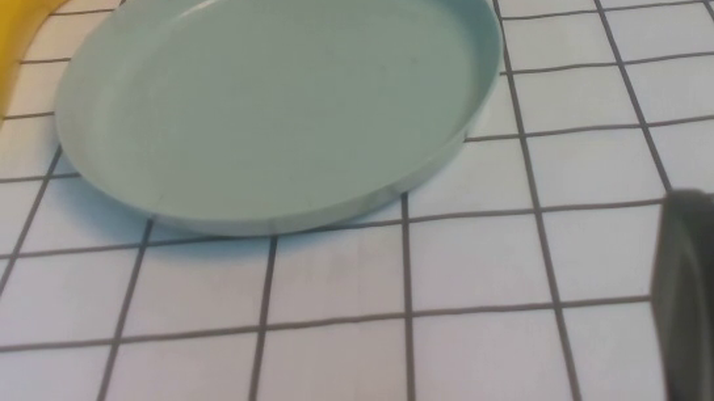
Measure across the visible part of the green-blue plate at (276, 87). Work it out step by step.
Real size ≈ 18.7 cm
Opposite edges: (58, 132), (500, 44)
Apparent size = √((500 - 58)² + (132 - 44)²) = 451 px
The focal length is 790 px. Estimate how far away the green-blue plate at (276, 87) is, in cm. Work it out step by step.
Distance = focal length × real size / apparent size = 790 × 18.7 / 451 = 32.8 cm
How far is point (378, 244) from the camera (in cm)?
29.0
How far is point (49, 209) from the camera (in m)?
0.319
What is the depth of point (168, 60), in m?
0.377
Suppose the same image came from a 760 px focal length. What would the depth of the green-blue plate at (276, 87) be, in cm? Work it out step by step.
Distance = focal length × real size / apparent size = 760 × 18.7 / 451 = 31.5 cm
